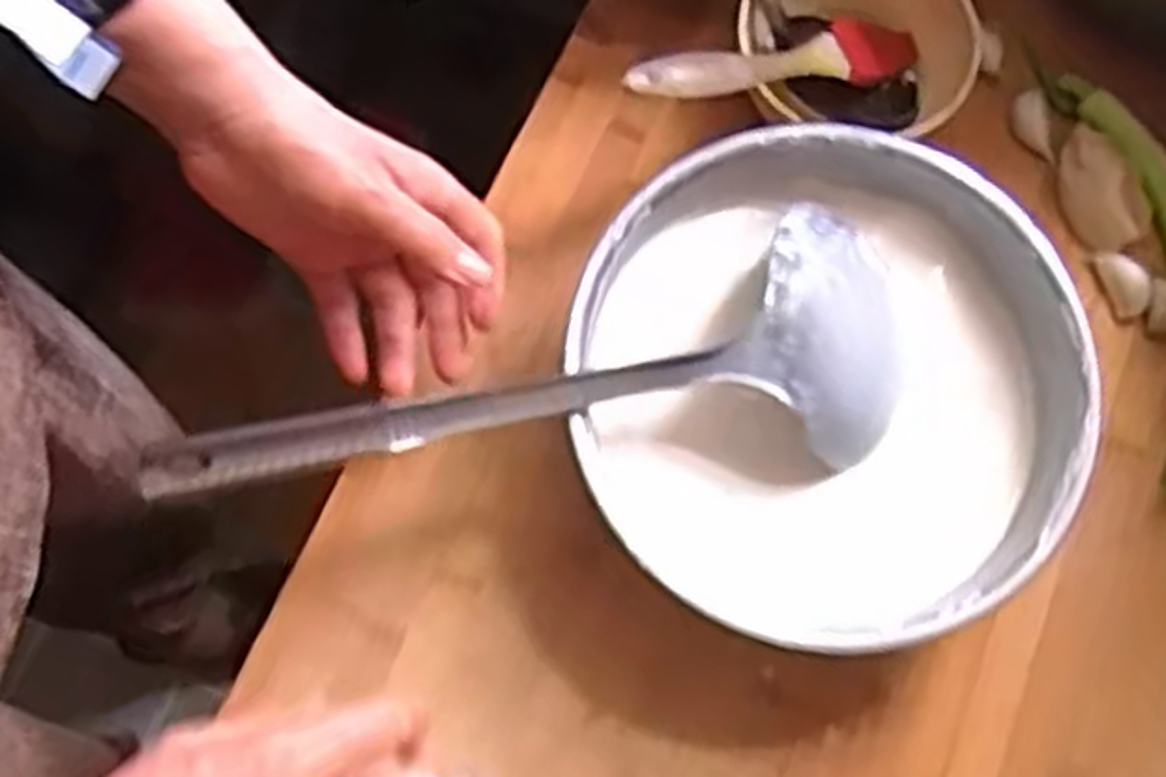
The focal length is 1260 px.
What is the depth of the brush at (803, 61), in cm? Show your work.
Edges: (626, 74), (914, 50)
True size across the line of sight ≈ 14.3 cm
Size in the image = sqrt((914 - 626)^2 + (74 - 50)^2) = 289 px
Depth = focal length * true size / size in the image = 1260 * 14.3 / 289 = 62.3 cm
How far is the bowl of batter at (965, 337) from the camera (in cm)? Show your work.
Edges: (563, 368), (1099, 368)
True size across the line of sight ≈ 24.4 cm
Size in the image = 1099 - 563 = 536 px
Depth = focal length * true size / size in the image = 1260 * 24.4 / 536 = 57.4 cm
